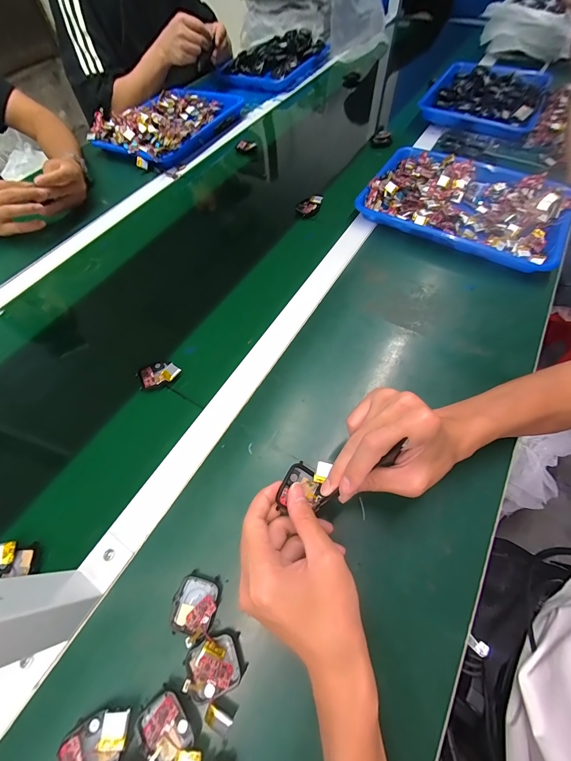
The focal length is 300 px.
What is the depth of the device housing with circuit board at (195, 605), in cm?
27.2
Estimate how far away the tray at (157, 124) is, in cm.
72.1
